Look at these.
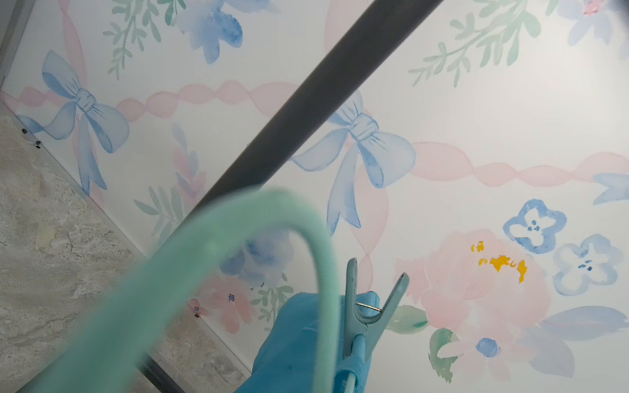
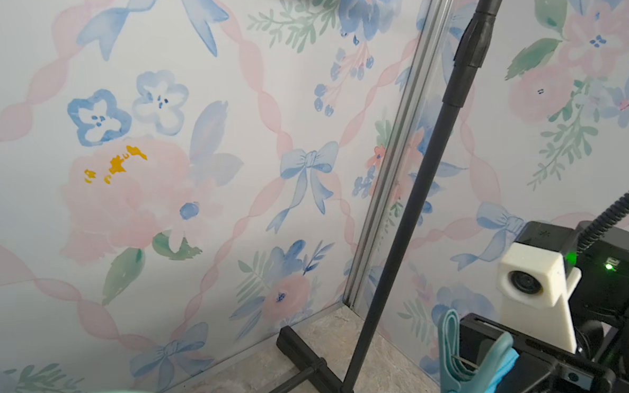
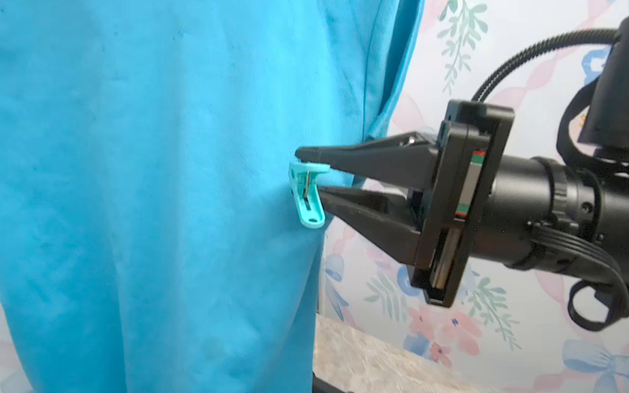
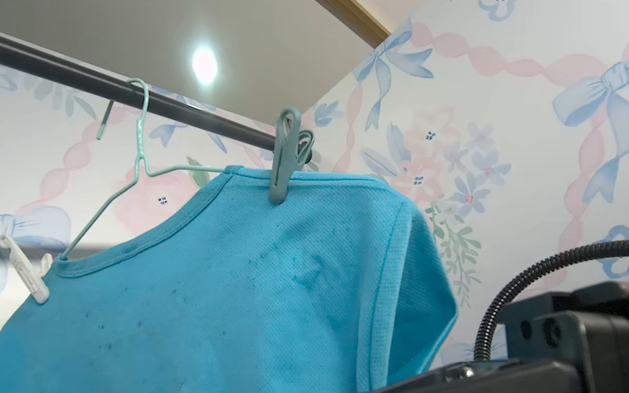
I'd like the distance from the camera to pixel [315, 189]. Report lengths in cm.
about 23.6 centimetres

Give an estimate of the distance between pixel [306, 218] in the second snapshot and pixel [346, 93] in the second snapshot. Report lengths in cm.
about 23.9 centimetres

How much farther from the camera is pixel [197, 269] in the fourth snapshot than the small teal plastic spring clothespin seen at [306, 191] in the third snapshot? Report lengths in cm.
5.4 centimetres

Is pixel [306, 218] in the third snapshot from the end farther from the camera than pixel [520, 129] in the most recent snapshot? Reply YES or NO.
YES

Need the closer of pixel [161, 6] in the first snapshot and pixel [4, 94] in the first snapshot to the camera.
pixel [161, 6] in the first snapshot

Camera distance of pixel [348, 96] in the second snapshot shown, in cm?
about 67.7 centimetres

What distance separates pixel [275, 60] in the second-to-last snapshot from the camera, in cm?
about 26.2 centimetres

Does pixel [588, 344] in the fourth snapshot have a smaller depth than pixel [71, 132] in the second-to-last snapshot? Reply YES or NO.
YES

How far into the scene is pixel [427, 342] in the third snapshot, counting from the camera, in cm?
about 68.8 centimetres

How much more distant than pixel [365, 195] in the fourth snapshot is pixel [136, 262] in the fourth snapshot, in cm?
about 5.2 centimetres

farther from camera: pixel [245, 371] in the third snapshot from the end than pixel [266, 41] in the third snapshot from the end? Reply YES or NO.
YES

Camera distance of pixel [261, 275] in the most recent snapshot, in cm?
about 23.4 centimetres

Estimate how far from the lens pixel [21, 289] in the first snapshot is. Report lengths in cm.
about 39.6 centimetres

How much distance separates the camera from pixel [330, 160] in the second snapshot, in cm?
about 71.5 centimetres

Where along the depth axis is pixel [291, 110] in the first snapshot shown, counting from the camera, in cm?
about 19.3 centimetres

